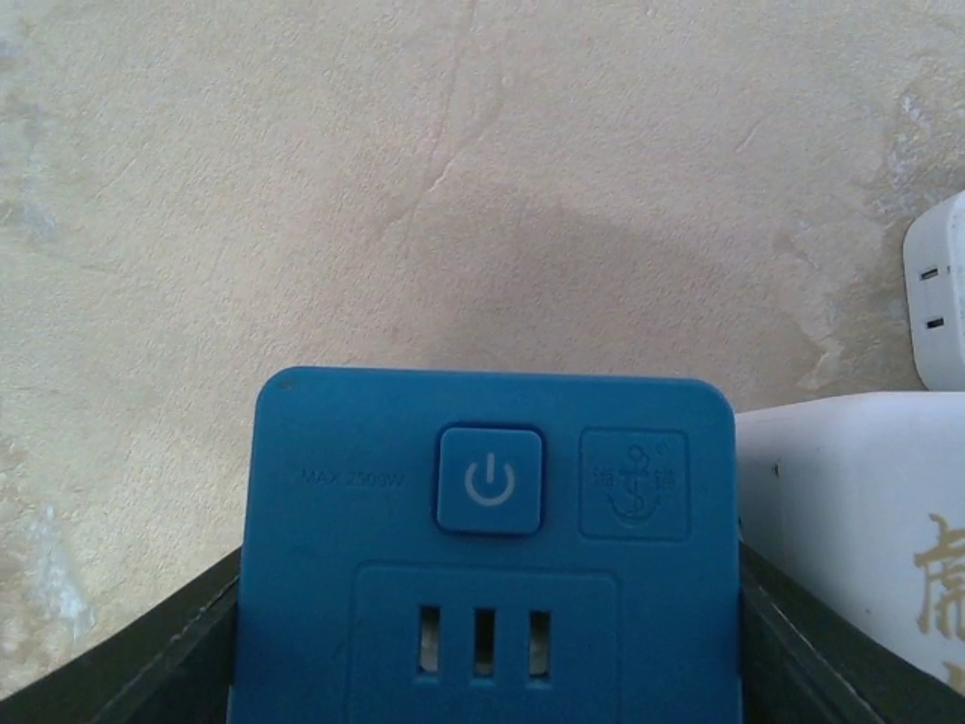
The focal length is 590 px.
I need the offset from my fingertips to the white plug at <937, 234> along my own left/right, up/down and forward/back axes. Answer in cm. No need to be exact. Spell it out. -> right: eleven centimetres, up: four centimetres, forward: eight centimetres
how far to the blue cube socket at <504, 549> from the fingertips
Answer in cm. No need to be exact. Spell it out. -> three centimetres
